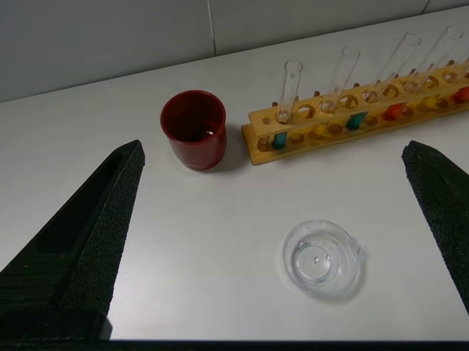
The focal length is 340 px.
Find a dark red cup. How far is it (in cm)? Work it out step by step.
Pixel: (193, 129)
Opposite edges: (191, 90), (195, 169)
Size in pixels = √((195 − 191)² + (169 − 90)²) = 79 px
Actual size ≈ 11.0 cm
Distance = focal length × actual size ÷ size in pixels = 340 × 11.0 ÷ 79 = 47.3 cm
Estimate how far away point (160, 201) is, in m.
0.47
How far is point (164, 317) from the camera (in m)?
0.40
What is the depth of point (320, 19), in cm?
57.6
